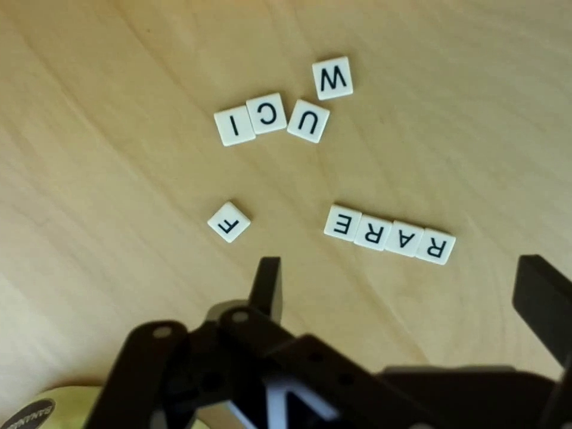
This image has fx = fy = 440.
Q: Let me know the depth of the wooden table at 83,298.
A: The camera is 29.7 cm from the wooden table at 83,298.
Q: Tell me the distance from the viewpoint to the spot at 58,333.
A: 30.9 cm or so.
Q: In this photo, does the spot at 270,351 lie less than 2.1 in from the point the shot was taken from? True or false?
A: False.
